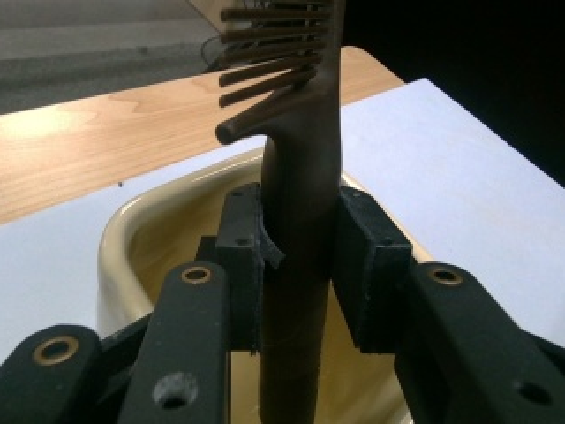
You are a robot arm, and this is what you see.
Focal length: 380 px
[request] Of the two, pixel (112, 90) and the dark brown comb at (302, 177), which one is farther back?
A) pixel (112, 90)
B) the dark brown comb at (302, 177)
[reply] A)
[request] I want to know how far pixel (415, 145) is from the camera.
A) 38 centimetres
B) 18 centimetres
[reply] A)
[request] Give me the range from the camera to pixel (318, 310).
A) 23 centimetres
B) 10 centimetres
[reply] B)
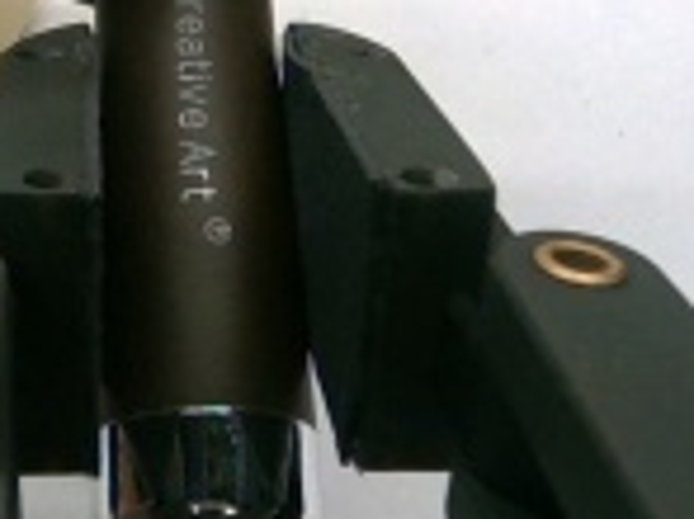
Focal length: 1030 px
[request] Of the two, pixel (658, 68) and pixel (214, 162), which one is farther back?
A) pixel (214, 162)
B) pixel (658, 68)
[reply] B)
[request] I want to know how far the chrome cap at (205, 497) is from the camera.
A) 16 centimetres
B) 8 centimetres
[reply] B)
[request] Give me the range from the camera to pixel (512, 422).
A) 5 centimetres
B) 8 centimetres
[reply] B)
